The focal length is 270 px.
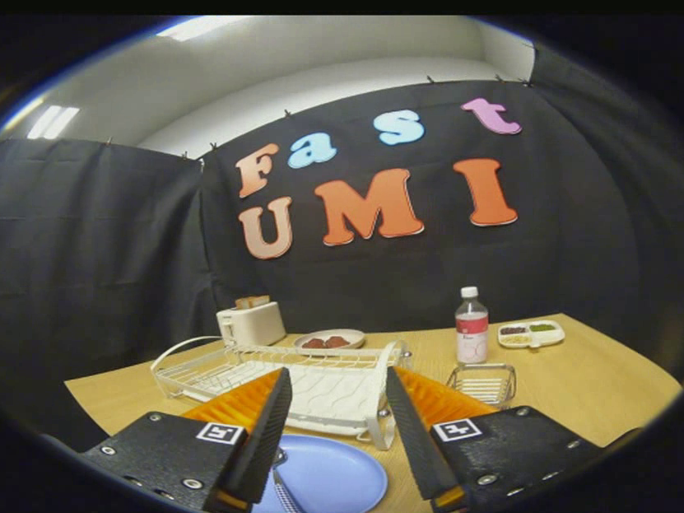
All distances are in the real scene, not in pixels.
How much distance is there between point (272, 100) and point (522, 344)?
1.478m

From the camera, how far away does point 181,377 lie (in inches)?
18.38

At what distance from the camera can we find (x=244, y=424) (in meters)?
0.076

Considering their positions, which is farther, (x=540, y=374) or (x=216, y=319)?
(x=216, y=319)

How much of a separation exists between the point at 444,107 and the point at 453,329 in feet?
2.653

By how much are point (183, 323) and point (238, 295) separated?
0.285 metres

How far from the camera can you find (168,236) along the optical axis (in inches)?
37.83

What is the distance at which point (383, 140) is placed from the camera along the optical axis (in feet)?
2.668

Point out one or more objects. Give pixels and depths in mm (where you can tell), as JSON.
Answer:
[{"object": "spoon", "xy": [286, 496]}, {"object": "small wire basket", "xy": [482, 382]}, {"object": "wooden table", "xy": [585, 383]}, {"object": "blue plate", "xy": [330, 477], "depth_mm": 179}, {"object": "white dish rack", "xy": [335, 391], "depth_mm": 395}]

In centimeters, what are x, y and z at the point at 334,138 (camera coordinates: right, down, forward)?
(-2.2, -48.7, 88.5)

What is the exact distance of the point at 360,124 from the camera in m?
0.848

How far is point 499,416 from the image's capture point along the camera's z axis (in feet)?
0.220

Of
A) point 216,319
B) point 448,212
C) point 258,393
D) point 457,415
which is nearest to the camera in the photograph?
point 457,415

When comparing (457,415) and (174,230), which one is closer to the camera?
(457,415)

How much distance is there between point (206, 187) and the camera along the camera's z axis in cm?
111.7

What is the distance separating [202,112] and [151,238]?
1064mm

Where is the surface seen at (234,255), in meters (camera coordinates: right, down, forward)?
(-0.437, -0.010, 1.045)

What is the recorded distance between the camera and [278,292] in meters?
0.949
